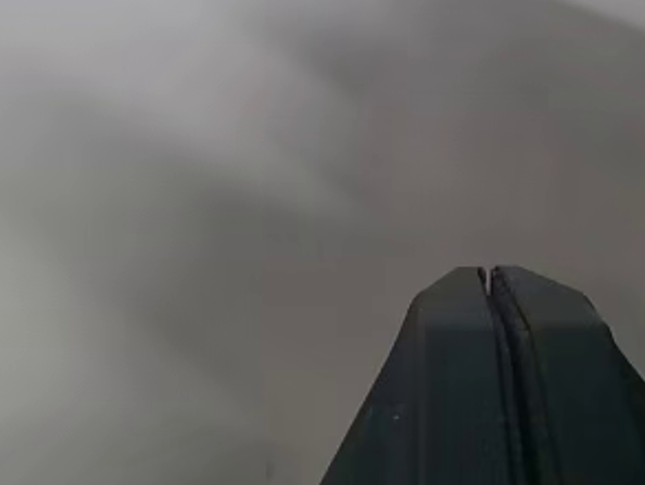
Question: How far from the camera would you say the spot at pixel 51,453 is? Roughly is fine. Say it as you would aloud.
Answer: one hundred nine millimetres

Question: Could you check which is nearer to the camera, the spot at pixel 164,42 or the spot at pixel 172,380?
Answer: the spot at pixel 172,380

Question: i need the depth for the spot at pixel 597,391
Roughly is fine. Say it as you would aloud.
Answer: sixty-six millimetres

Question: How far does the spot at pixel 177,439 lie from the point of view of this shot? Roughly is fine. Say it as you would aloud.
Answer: one hundred thirteen millimetres

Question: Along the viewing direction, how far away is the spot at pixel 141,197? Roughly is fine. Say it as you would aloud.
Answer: one hundred thirty-six millimetres

